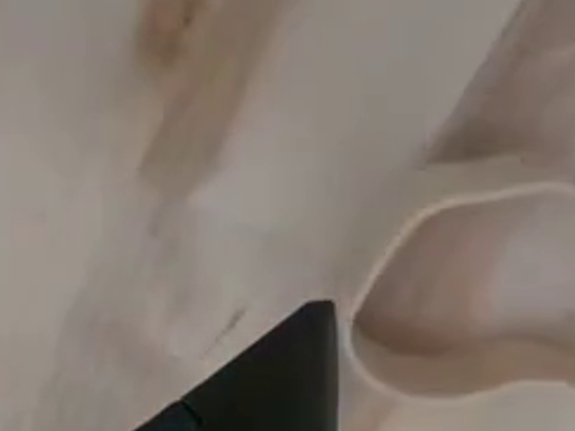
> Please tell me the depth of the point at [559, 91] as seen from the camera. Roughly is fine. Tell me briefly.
Roughly 14 cm from the viewpoint.
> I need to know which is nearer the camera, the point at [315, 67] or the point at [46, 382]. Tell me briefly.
The point at [315, 67], by the look of it.
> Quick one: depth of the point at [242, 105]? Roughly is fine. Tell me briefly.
14 cm from the camera.
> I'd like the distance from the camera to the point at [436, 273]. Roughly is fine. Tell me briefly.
It's 16 cm away.
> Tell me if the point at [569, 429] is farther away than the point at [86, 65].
Yep
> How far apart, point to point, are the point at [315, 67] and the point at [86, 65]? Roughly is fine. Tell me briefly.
Roughly 4 cm in a straight line.
